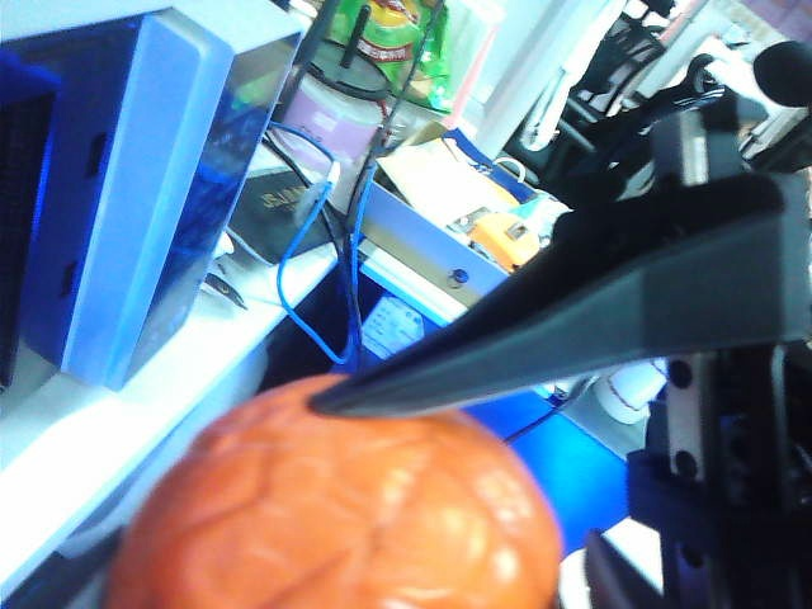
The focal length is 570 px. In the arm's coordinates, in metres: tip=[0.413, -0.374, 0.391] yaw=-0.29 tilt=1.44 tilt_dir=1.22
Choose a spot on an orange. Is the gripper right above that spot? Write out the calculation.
Orange: at (336, 501)
Where the gripper would land: (360, 536)
Error right in the image ≈ -0.010 m
Error up in the image ≈ -0.008 m, after correcting for the viewing angle (in raw pixels, the point is above the landing spot)
Image right, in the arm's axes = (cos(yaw), sin(yaw)) = (cos(-0.29), sin(-0.29)) = (0.958, -0.286)
Image up, in the arm's axes = (-sin(yaw), cos(yaw)) = (0.286, 0.958)
Move = error right · image right + error up · image up = -0.010 · (0.958, -0.286) + (-0.008) · (0.286, 0.958) = (-0.012, -0.005) m
Target = tip + move = (0.413, -0.374) + (-0.012, -0.005) = (0.401, -0.379) m
Length of the move = √((-0.012)² + (-0.005)²) = 0.013 m
Lined up (within 0.02 m)? 0.013 < 0.02, so yes
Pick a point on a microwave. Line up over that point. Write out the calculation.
Microwave: at (121, 190)
Where the gripper would land: (360, 536)
Error right in the image ≈ -0.105 m
Error up in the image ≈ 0.197 m
Image right, in the arm's axes = (cos(yaw), sin(yaw)) = (cos(-0.29), sin(-0.29)) = (0.958, -0.286)
Image up, in the arm's axes = (-sin(yaw), cos(yaw)) = (0.286, 0.958)
Move = error right · image right + error up · image up = -0.105 · (0.958, -0.286) + 0.197 · (0.286, 0.958) = (-0.044, 0.219) m
Target = tip + move = (0.413, -0.374) + (-0.044, 0.219) = (0.369, -0.155) m
Length of the move = √((-0.044)² + 0.219²) = 0.223 m
Lined up before moving (within 0.02 m)? 0.223 ≥ 0.02, so no
